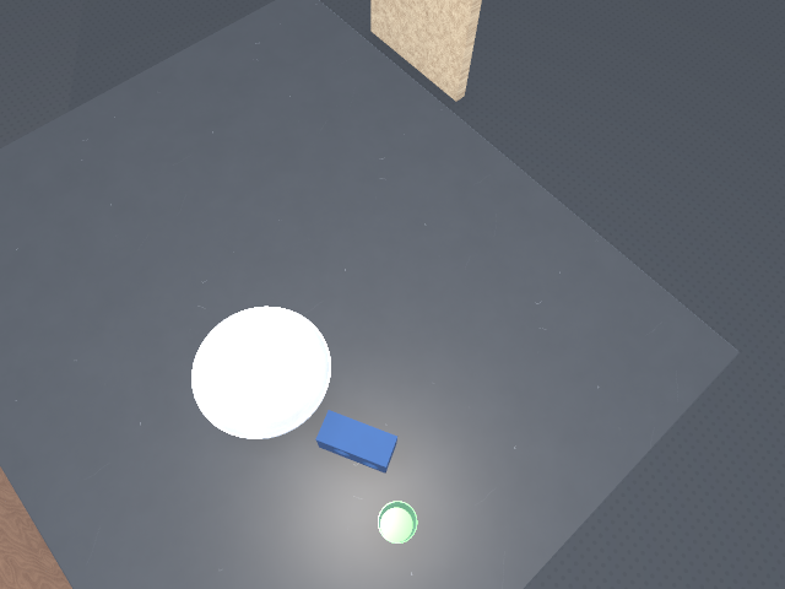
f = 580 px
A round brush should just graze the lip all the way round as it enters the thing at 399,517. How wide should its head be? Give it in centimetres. 5
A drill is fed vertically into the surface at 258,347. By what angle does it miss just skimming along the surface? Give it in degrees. 33
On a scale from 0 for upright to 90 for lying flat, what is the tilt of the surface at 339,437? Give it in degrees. 90
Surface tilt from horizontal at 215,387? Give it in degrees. 63
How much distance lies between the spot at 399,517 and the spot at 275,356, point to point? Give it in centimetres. 29
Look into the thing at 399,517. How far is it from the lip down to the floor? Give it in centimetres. 4
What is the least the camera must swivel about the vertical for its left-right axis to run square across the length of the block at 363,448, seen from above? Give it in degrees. 72
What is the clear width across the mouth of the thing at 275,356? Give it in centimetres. 17
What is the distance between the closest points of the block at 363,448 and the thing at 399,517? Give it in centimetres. 4
